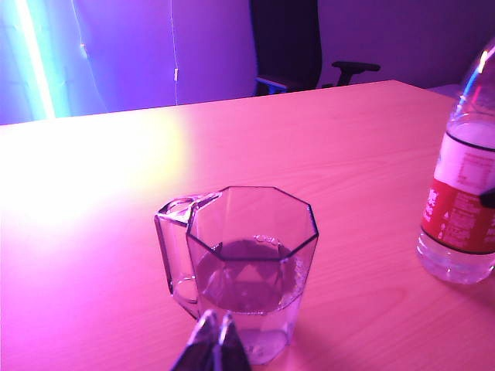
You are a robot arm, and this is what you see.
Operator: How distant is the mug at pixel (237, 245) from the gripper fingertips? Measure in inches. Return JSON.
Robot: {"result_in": 6.5}
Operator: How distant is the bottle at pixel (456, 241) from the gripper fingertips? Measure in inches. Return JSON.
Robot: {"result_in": 10.0}
